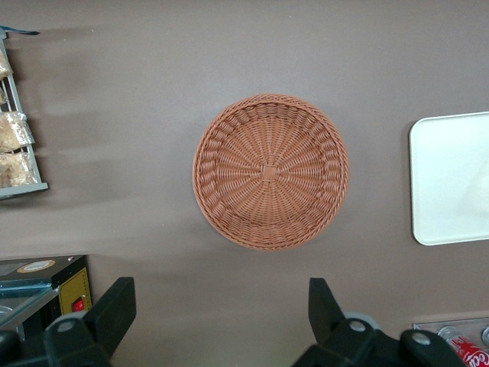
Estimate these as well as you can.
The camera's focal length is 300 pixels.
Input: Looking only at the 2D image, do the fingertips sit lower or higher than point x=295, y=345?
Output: Higher.
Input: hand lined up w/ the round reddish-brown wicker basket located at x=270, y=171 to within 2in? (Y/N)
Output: N.
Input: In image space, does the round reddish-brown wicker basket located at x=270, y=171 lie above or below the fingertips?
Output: Above.
